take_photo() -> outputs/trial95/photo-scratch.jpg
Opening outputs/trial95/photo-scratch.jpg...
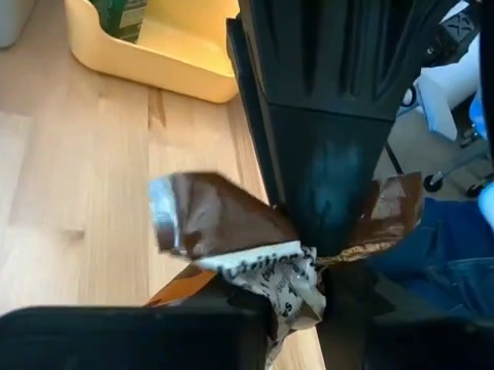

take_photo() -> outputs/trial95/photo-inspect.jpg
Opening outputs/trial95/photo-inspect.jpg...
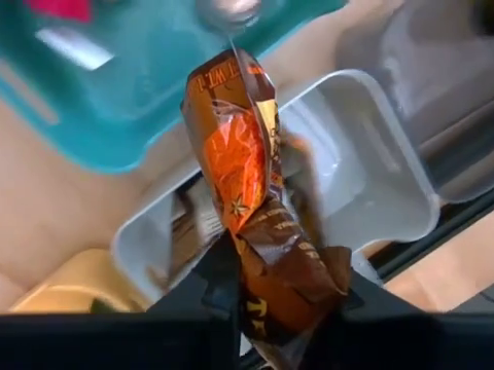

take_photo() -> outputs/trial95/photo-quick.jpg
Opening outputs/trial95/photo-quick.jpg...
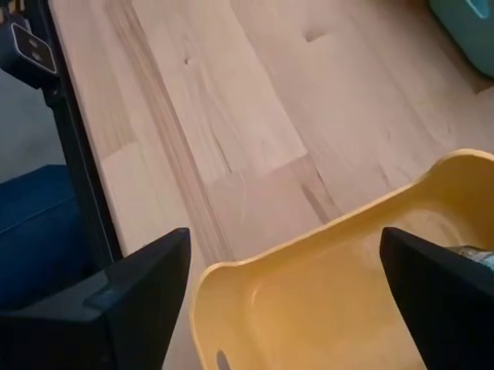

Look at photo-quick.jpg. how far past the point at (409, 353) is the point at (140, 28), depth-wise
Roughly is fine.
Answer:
13 centimetres
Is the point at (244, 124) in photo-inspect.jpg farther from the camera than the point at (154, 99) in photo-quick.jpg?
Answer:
No
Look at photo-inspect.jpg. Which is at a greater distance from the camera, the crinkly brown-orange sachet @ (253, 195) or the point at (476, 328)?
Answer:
The crinkly brown-orange sachet @ (253, 195)
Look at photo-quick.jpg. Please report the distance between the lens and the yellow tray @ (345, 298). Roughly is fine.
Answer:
25 centimetres
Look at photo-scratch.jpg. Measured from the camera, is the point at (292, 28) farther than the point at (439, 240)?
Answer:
No
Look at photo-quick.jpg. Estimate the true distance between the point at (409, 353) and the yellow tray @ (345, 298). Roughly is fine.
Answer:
5 centimetres
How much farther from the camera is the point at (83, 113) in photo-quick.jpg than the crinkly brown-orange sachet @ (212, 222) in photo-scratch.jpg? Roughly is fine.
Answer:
28 centimetres
